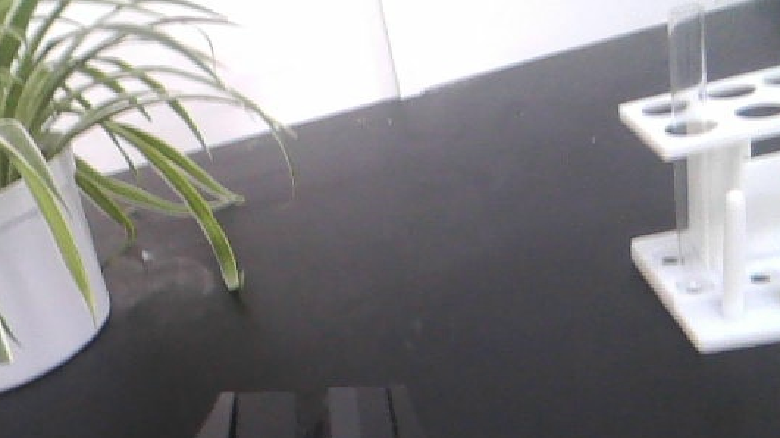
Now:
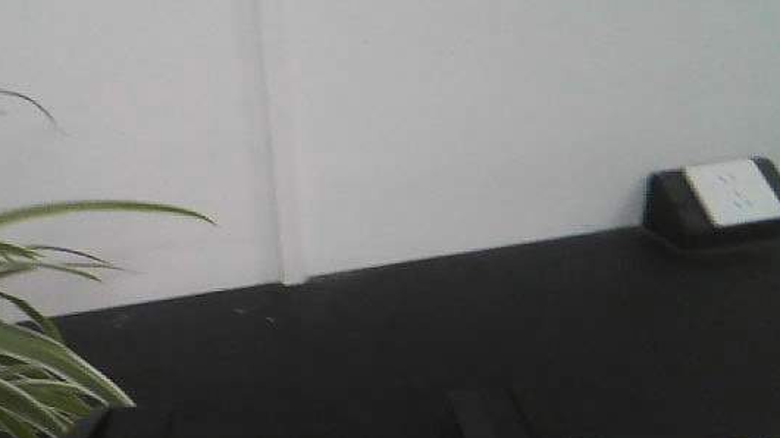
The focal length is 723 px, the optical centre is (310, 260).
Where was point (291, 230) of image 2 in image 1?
[403, 40]
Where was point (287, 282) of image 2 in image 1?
[403, 95]
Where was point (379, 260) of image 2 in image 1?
[497, 65]
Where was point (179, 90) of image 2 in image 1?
out of view
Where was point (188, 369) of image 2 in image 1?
[315, 162]
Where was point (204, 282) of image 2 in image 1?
[325, 108]
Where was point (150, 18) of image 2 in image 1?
out of view
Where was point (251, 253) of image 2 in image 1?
[367, 71]
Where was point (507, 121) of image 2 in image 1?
out of view
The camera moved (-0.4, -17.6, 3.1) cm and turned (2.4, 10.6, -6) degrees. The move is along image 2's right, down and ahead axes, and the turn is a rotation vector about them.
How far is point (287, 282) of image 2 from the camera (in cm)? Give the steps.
Same point in image 1: (403, 95)
Lens distortion: small
With the camera's turn undone = (403, 95) rotated by (-2.4, -10.6, 6) degrees = (284, 131)
Disparity in y = 131 - 282 = -151 px
Pixels from centre = 131 - 260 = -129 px
Depth = (focal length × move down - pixels from centre × move ahead) / disparity = (723 × (-17.6) - (-129) × 3.1) / (-151) = (-12724.8 - (-399.9)) / (-151) = -12324.9 / (-151) = 81.6 cm
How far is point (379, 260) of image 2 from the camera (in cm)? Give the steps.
Same point in image 1: (497, 65)
Lens distortion: small
With the camera's turn undone = (497, 65) rotated by (-2.4, -10.6, 6) degrees = (375, 116)
Disparity in y = 116 - 260 = -144 px
Pixels from centre = 116 - 260 = -144 px
Depth = (focal length × move down - pixels from centre × move ahead) / disparity = (723 × (-17.6) - (-144) × 3.1) / (-144) = (-12724.8 - (-446.4)) / (-144) = -12278.4 / (-144) = 85.3 cm
